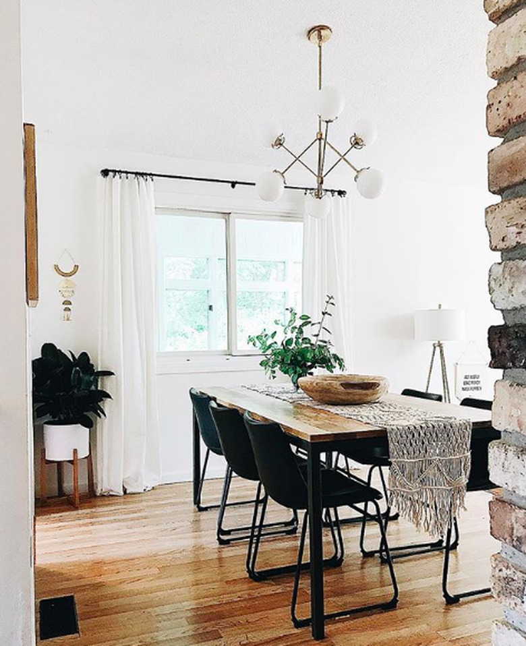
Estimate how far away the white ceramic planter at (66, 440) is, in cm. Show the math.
Edge pixels: (43, 443), (89, 443)
Real size ≈ 30.3 cm
Size in pixels = 89 - 43 = 46 px
Focal length ≈ 620 px
Distance from the camera = focal length × real size / size in pixels = 620 × 30.3 / 46 = 408.4 cm
